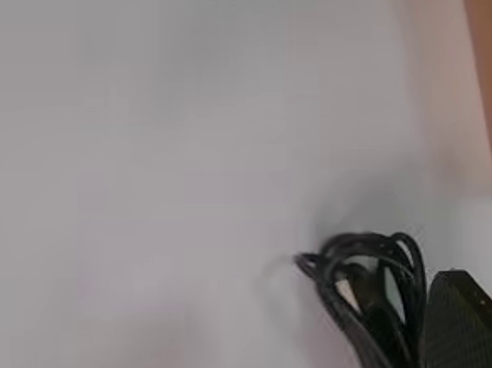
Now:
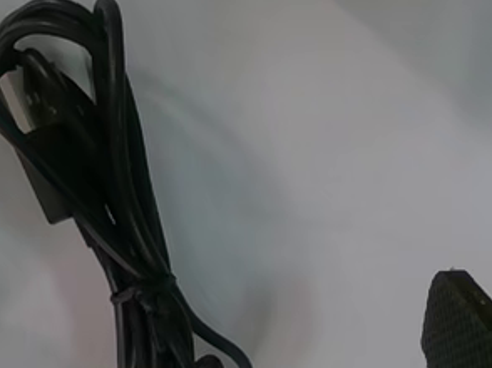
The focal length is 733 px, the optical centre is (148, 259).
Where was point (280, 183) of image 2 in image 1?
hidden
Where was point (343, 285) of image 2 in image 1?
out of view
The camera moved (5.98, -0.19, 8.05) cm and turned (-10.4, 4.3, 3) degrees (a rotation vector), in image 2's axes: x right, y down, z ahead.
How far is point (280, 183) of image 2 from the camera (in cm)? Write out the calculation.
Same point in image 1: hidden, so can't triangulate
Estimated depth ≈ 16.7 cm
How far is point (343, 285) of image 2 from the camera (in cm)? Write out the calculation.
Same point in image 1: out of view, so can't triangulate
Estimated depth ≈ 17.4 cm
